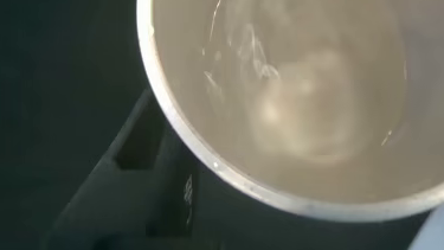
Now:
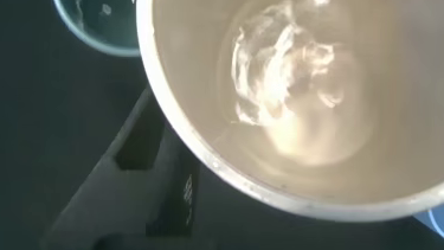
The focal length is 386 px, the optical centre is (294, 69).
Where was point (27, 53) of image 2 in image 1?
out of view
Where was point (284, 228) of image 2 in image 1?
[11, 50]
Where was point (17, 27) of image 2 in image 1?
out of view
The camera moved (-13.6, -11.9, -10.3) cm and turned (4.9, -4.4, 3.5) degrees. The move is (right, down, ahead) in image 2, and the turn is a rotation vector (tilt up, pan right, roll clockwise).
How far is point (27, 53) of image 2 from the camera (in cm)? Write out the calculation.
In image 1: out of view, so can't triangulate
Estimated depth ~ 25.8 cm
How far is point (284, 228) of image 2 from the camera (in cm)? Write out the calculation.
In image 1: (11, 50)
Lens distortion: small
With the camera's turn undone = (11, 50) rotated by (-4.9, 4.4, -3.5) degrees = (54, 99)
Parallax in x = 54 - 284 = -230 px
Pixels from centre = 54 - 294 = -240 px
Depth = (focal length * move right - pixels from centre * move ahead) / parallax = (386 * (-13.6) - (-240) * (-10.3)) / (-230) = (-5249.6 - 2472) / (-230) = -7721.6 / (-230) = 33.6 cm
